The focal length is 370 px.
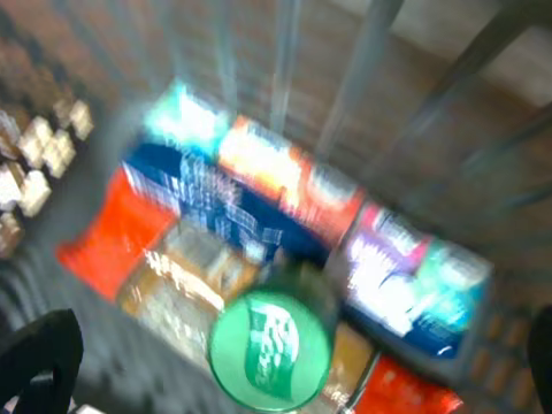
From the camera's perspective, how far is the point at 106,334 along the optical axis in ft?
0.983

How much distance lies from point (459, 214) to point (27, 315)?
329 millimetres

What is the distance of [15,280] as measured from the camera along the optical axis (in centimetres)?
29.8

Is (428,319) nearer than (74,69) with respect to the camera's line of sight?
No

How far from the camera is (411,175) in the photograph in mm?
214

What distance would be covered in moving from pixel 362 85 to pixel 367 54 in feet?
0.067

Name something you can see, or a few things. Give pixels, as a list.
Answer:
- round green lid (270,350)

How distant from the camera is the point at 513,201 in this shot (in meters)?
0.185

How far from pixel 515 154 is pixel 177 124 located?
0.712 feet

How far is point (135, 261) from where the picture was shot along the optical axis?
0.274 metres

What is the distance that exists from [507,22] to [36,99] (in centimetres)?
25.1

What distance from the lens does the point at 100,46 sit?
9.52 inches

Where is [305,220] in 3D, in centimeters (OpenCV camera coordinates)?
(2.2, 1.0, 26.9)

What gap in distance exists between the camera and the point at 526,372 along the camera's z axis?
0.746 feet

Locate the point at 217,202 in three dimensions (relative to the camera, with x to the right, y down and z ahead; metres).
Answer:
(-0.040, -0.003, 0.266)

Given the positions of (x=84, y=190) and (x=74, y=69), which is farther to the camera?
(x=84, y=190)

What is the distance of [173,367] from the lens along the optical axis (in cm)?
29.9
